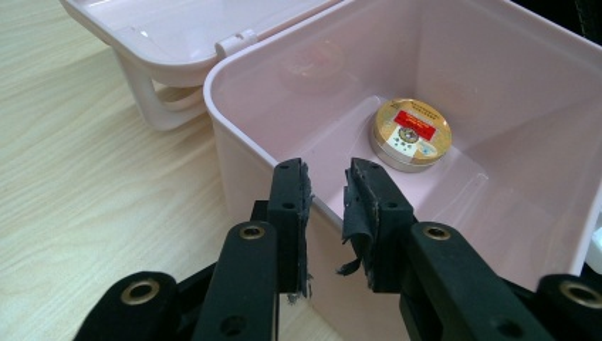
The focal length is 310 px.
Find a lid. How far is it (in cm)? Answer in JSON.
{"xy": [169, 31], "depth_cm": 20.1}
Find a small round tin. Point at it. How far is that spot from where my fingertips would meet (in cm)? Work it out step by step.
Where the fingertips would meet: pixel (328, 188), depth ≈ 11.2 cm
Small round tin: pixel (411, 137), depth ≈ 26.6 cm
Forward = object depth − fingertip depth = 26.6 − 11.2 = 15.4 cm
Right of the fingertips ≈ 8.6 cm
Down from the fingertips ≈ -3.5 cm
Distance = √(forward² + right² + down²) = √(15.4² + 8.6² + (-3.5)²) = 18.0 cm
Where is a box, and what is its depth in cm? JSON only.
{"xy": [469, 56], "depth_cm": 24.3}
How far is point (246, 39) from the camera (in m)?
0.145
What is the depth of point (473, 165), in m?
0.288
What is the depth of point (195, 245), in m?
0.218
